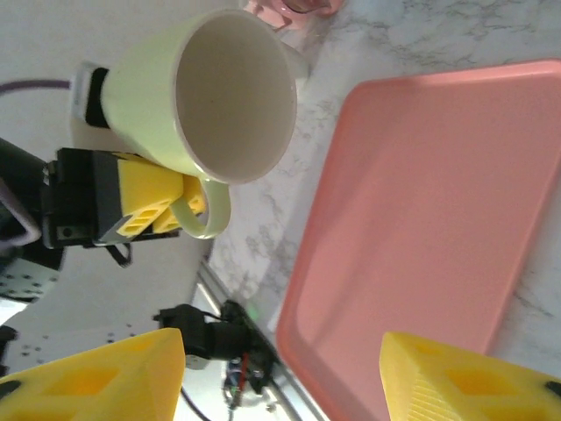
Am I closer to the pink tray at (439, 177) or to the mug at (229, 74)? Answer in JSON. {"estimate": "mug"}
